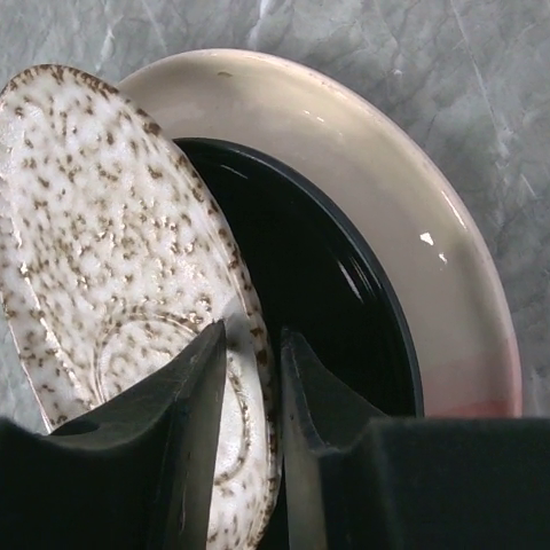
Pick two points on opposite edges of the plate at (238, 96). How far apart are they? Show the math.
Actual size ≈ 13.1 cm
Opposite edges: (206, 51), (520, 384)
Size in pixels = √((520 - 206)² + (384 - 51)²) = 458 px
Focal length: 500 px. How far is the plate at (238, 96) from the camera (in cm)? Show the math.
Depth = focal length × actual size / size in pixels = 500 × 13.1 / 458 = 14.3 cm
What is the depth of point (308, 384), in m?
0.096
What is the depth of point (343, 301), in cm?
12.8
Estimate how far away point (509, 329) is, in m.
0.120
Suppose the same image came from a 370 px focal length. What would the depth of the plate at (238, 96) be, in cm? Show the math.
Depth = focal length × actual size / size in pixels = 370 × 13.1 / 458 = 10.6 cm
